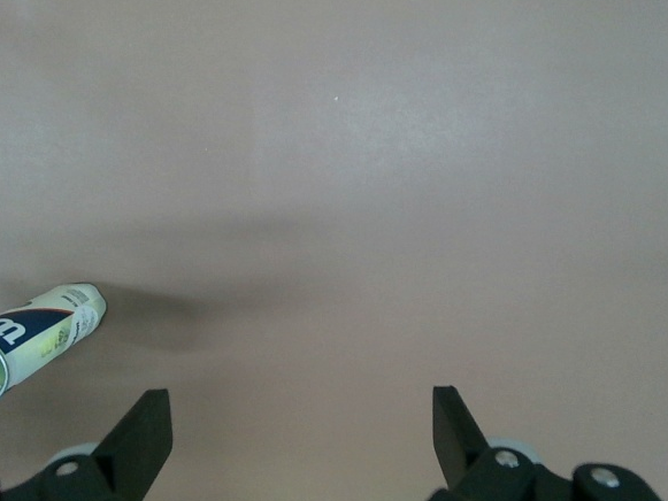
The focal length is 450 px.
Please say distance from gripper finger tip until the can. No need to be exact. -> 17 inches
